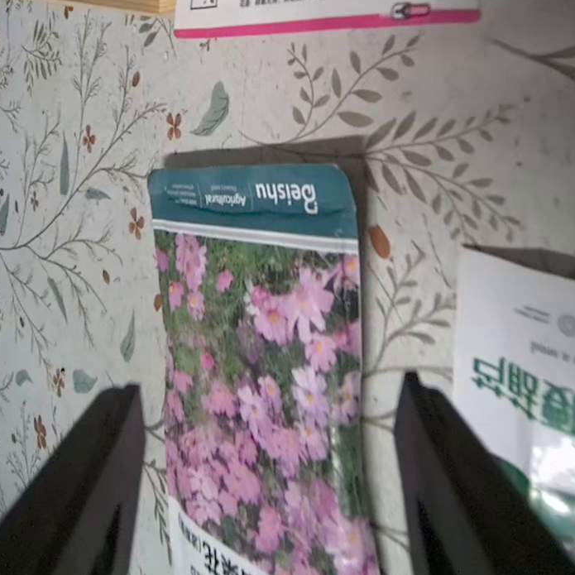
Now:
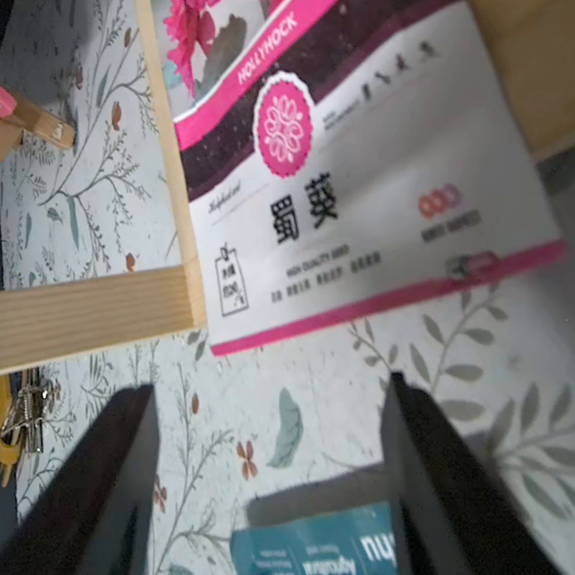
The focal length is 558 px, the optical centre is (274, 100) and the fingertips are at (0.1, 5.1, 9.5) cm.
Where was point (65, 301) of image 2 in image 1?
out of view
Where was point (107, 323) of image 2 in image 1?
out of view
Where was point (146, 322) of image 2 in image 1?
out of view
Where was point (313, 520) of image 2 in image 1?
[221, 169]
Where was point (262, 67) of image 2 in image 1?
out of view
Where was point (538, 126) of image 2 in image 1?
out of view
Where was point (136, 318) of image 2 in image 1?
out of view
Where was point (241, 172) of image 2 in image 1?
out of view
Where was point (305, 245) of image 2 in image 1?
out of view
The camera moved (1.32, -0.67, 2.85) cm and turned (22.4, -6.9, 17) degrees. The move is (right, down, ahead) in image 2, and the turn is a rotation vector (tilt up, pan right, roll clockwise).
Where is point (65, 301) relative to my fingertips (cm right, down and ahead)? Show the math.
Same point in image 1: out of view, so can't triangulate
Estimated depth ≈ 16.3 cm
Right of the camera ≈ -6.1 cm
Down from the camera ≈ 5.5 cm
Offset = (right, down, depth) - fingertips = (-6.1, 5.5, 16.3) - (0.1, 5.1, 9.5) = (-6.2, 0.4, 6.8) cm
Would the fingertips close on that exact spot? no
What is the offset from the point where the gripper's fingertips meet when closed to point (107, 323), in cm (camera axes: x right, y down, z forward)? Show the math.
Same point in image 1: out of view, so can't triangulate
Estimated depth ≈ 16.6 cm
Right of the camera ≈ -5.0 cm
Down from the camera ≈ 6.2 cm
Offset = (right, down, depth) - fingertips = (-5.0, 6.2, 16.6) - (0.1, 5.1, 9.5) = (-5.1, 1.1, 7.1) cm
Would the fingertips close on that exact spot? no
